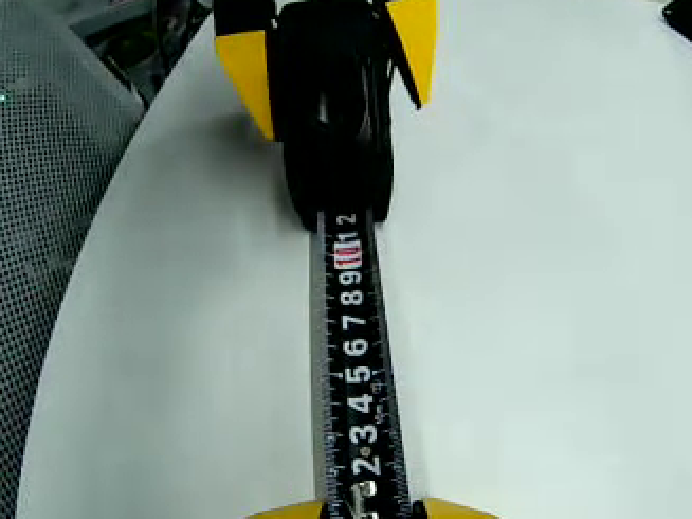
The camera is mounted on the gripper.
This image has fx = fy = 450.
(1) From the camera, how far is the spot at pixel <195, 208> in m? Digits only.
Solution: 0.214
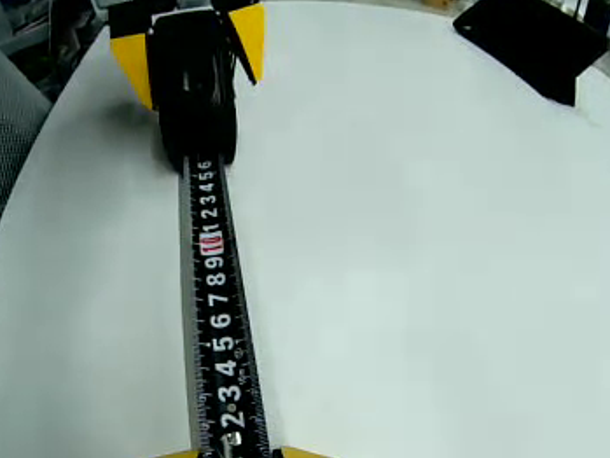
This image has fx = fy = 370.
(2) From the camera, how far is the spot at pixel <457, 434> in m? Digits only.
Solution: 0.127
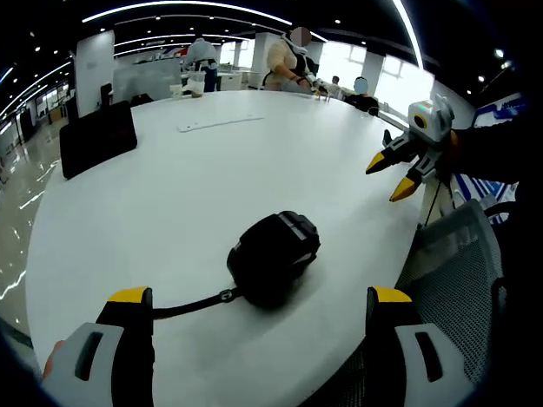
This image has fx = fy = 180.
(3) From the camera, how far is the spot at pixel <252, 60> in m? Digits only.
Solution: 4.795
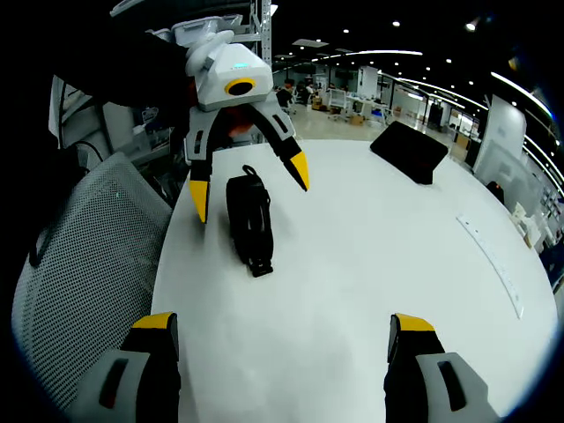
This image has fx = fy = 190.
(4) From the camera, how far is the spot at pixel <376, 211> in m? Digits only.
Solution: 0.283
